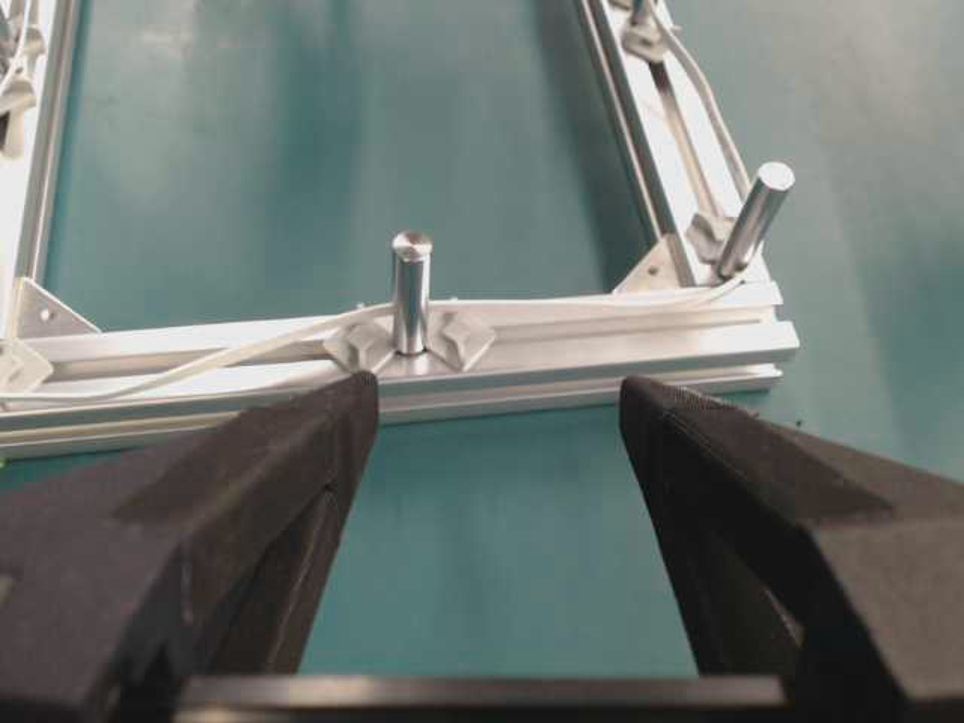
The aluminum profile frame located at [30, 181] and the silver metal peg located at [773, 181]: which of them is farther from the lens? aluminum profile frame
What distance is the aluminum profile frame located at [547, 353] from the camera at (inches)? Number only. 13.3
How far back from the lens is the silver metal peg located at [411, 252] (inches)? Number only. 11.4
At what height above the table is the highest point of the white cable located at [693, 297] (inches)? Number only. 1.4
